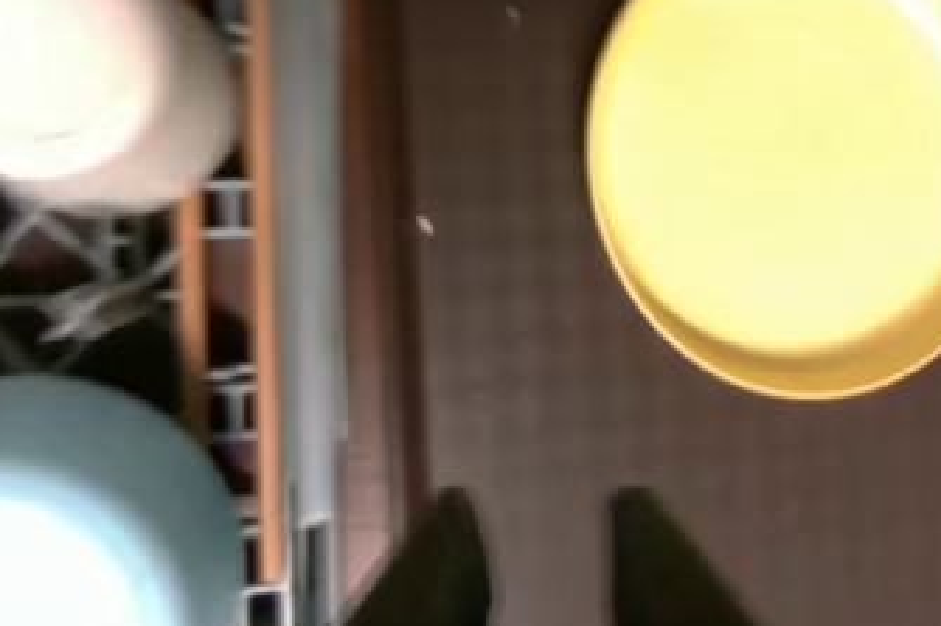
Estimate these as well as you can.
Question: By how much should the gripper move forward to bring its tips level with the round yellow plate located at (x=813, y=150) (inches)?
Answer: 10.4 in

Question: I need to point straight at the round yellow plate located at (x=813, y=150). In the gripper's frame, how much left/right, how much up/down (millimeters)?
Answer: right: 110 mm, down: 65 mm

